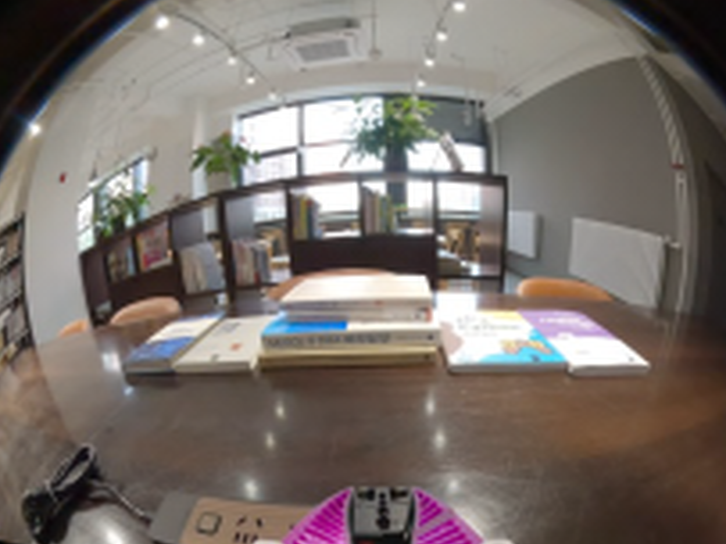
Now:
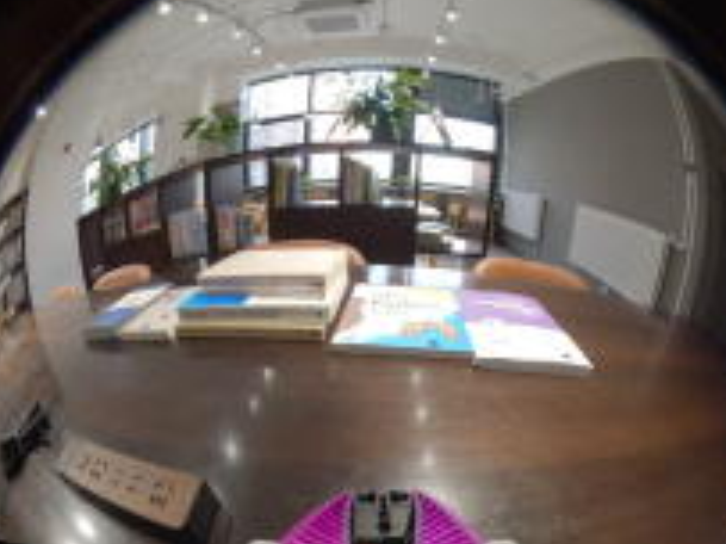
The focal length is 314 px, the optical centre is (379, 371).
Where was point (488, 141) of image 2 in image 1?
[478, 162]
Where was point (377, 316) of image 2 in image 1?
[472, 338]
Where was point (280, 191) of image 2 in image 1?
[299, 223]
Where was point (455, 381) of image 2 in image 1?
[565, 388]
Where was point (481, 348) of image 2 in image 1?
[572, 359]
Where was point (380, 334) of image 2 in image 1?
[488, 353]
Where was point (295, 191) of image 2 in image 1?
[313, 223]
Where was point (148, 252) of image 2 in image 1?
[159, 288]
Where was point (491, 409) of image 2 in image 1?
[600, 407]
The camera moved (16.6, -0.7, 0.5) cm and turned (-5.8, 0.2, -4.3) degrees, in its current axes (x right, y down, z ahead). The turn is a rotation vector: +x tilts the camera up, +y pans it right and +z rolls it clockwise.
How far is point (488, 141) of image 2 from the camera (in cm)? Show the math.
In image 1: (478, 162)
Lens distortion: too large to triangulate
Estimated depth ≈ 460.4 cm
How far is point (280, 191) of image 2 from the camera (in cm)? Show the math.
In image 1: (299, 223)
Lens distortion: too large to triangulate
Estimated depth ≈ 144.5 cm
